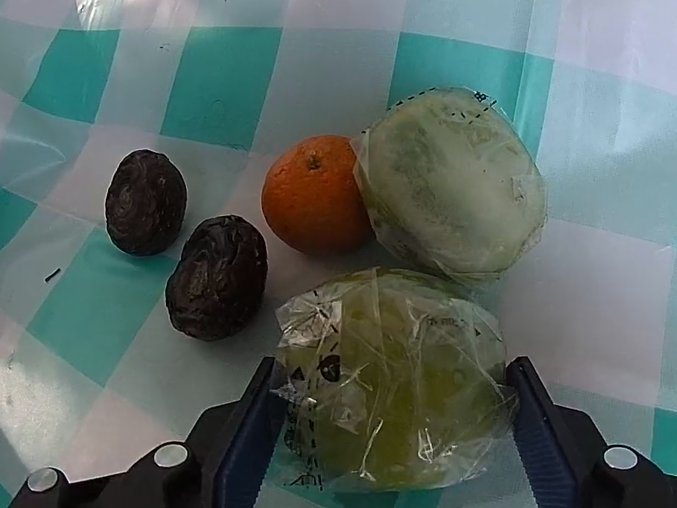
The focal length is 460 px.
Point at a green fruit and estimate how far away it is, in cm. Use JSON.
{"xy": [394, 366], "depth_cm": 10.0}
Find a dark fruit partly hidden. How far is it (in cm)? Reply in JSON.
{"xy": [216, 281], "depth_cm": 12.9}
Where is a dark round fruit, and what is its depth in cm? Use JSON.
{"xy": [146, 194], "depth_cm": 15.0}
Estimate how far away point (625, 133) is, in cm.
14.5
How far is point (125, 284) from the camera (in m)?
0.16
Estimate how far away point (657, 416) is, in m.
0.12
